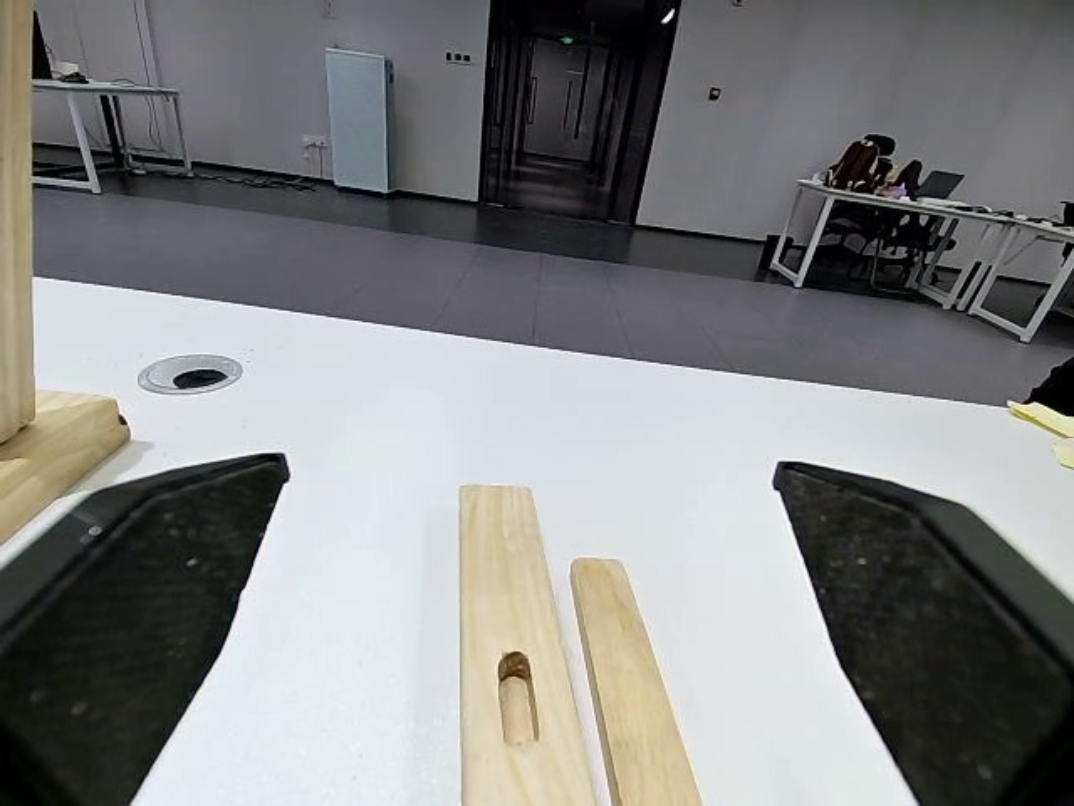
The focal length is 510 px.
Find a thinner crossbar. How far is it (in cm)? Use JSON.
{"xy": [631, 672], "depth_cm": 17.9}
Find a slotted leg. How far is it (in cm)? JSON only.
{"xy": [512, 638], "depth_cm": 17.4}
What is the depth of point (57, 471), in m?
0.22
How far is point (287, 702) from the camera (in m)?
0.17
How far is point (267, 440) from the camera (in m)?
0.29
